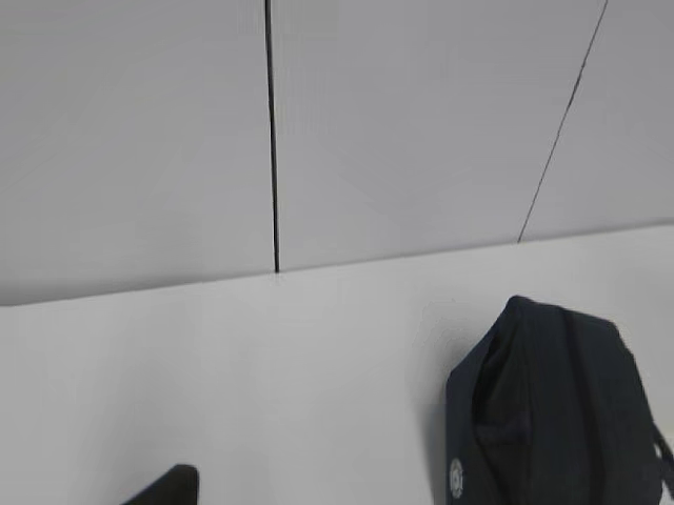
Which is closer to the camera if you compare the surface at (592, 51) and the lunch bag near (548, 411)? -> the lunch bag near (548, 411)
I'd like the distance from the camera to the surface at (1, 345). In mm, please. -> approximately 660 mm
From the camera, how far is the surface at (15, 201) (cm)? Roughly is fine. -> approximately 61 cm
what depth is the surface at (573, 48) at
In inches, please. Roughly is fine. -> approximately 24 in
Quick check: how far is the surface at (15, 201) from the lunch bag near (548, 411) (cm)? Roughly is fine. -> approximately 60 cm
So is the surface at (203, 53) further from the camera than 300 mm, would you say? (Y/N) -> Y
